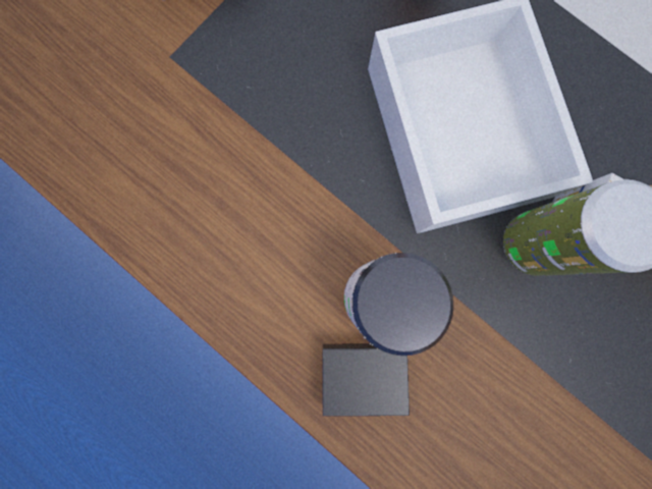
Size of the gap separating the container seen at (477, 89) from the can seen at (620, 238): 0.8 cm
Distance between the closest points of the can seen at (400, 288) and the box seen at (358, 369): 0.8 cm
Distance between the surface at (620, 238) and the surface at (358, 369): 22.5 cm
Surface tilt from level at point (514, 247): 90°
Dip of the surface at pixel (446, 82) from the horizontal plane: 0°
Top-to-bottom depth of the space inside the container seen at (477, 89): 5.0 cm
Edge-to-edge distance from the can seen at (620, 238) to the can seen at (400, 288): 9.7 cm
